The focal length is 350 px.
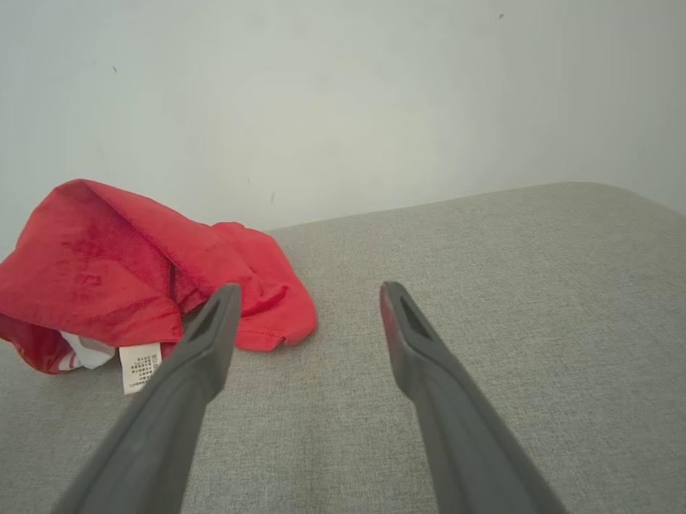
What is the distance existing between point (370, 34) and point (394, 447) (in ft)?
1.82

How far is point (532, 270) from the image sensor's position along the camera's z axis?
0.955 ft

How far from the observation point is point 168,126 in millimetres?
577

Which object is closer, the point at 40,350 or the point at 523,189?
the point at 40,350

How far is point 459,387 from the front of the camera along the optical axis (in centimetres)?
7.2

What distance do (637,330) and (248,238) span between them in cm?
32.6

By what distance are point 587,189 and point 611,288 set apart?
0.25 m

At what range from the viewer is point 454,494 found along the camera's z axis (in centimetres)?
5.8

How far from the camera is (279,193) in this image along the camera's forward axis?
0.63 m

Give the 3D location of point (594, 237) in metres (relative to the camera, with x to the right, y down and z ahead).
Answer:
(0.230, -0.018, 0.327)

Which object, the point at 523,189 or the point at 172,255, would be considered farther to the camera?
the point at 523,189

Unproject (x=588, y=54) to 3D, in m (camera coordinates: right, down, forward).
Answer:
(0.366, -0.301, 0.543)

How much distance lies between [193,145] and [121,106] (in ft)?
0.42

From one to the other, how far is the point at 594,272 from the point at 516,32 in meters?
0.42

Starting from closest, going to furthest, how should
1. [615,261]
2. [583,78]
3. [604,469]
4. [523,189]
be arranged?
[604,469]
[615,261]
[523,189]
[583,78]

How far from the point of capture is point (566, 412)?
0.18 meters

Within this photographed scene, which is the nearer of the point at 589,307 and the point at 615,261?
the point at 589,307

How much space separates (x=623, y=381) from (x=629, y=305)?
0.07 meters

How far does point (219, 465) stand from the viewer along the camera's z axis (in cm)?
18.3

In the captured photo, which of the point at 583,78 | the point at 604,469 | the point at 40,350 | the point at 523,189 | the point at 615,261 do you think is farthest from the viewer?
the point at 583,78

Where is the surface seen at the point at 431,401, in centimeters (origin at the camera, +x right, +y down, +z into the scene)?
(1.9, 3.1, 7.2)

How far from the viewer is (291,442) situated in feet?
0.62

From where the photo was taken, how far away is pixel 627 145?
0.60m
